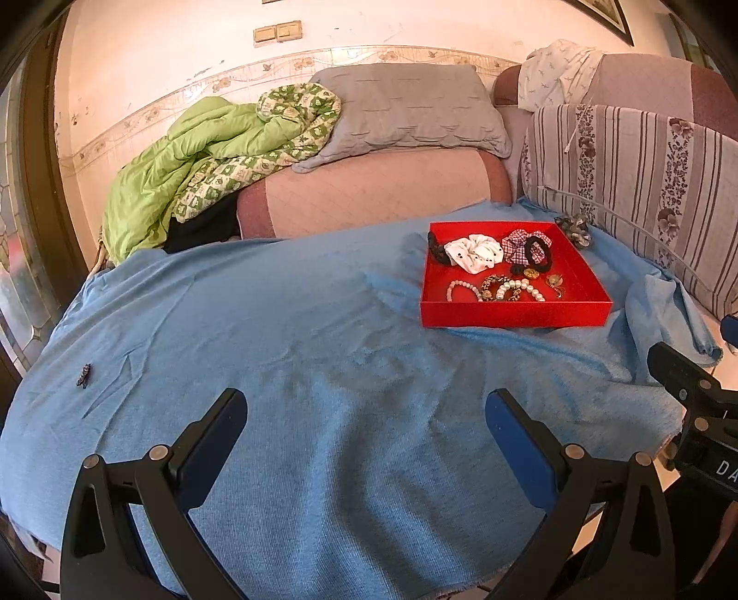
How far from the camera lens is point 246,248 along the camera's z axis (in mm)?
638

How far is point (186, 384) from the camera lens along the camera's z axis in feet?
0.88

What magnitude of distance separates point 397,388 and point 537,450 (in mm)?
185

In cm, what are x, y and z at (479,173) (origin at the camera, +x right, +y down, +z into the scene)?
(33.6, -39.7, 72.0)

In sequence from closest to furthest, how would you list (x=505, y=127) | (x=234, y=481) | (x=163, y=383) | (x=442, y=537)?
(x=442, y=537) < (x=234, y=481) < (x=163, y=383) < (x=505, y=127)

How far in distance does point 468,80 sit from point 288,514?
1120 mm

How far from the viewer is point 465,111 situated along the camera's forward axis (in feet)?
2.21

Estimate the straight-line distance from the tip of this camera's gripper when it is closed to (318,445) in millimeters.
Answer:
103

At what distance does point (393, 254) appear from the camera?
50.0 centimetres

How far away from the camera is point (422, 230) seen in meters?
0.61

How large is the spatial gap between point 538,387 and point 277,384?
0.820 ft

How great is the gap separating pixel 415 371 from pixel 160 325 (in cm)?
40.6

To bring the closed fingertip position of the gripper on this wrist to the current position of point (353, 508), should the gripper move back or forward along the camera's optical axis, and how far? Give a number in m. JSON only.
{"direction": "forward", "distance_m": 0.022}

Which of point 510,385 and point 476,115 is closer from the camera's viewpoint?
point 510,385

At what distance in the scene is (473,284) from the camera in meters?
0.36

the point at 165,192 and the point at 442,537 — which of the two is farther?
the point at 165,192

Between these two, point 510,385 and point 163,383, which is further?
point 163,383

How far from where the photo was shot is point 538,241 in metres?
0.37

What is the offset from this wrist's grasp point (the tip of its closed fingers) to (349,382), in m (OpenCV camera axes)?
(-0.015, 0.035, 0.127)

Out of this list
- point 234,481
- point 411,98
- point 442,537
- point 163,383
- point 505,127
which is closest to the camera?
point 442,537

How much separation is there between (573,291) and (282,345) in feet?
1.26

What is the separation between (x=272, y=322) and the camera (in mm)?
364

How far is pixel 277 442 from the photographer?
0.20 metres

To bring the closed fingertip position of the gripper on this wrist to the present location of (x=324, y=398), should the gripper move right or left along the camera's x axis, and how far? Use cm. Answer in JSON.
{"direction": "left", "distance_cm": 3.8}

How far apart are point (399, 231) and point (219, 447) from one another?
0.59m

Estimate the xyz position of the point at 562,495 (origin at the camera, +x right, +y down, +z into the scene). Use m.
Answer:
(0.047, 0.045, 0.044)

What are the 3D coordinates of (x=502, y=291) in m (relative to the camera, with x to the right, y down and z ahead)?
(0.169, -0.021, 0.321)
